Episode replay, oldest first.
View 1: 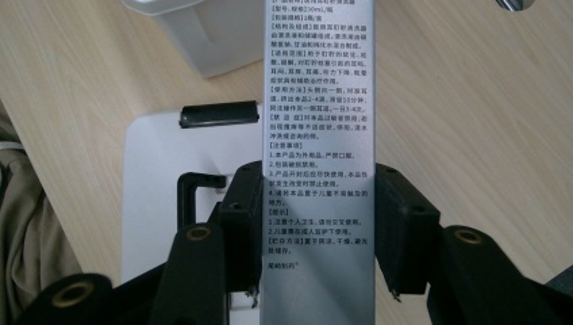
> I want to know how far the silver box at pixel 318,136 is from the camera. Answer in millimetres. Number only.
76
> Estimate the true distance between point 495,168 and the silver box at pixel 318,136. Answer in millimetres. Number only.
280
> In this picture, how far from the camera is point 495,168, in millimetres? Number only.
280
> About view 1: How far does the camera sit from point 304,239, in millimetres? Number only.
74
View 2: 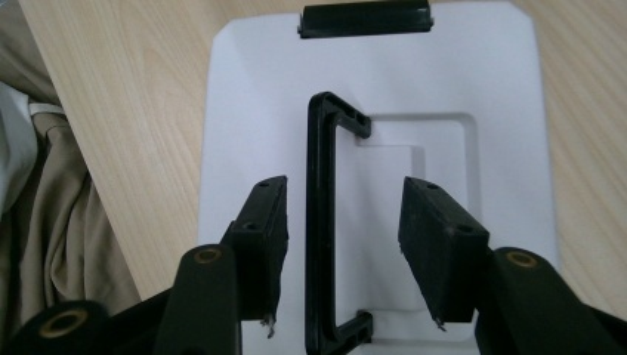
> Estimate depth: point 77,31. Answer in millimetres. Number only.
224
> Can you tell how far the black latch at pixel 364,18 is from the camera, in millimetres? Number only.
167
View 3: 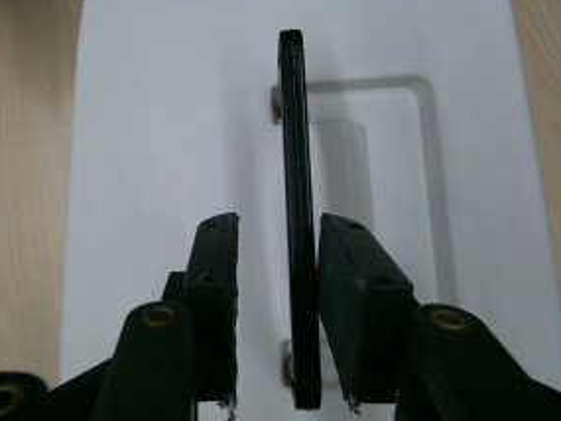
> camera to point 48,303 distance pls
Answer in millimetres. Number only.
288
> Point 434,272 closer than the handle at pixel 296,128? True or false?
False.
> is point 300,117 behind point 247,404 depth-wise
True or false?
False.
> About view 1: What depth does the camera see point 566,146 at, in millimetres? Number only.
283
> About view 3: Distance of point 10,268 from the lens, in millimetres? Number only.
291
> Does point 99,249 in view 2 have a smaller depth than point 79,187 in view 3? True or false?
False.
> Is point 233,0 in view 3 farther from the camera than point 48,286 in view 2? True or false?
False.
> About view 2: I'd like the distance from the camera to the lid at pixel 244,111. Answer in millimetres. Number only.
170
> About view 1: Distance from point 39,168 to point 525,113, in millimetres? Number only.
478
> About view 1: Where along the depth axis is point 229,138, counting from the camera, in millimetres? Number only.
255
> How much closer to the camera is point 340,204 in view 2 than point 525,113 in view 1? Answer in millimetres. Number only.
129
